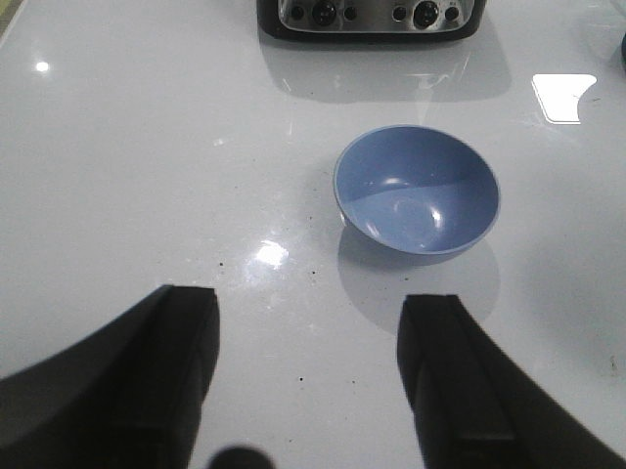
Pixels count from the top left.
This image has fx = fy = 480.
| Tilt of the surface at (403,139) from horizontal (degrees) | 68 |
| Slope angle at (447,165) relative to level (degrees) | 66 |
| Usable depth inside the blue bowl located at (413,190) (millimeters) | 52 |
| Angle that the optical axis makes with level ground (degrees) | 57 |
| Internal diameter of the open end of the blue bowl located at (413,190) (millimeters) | 124 |
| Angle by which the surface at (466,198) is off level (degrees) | 60 |
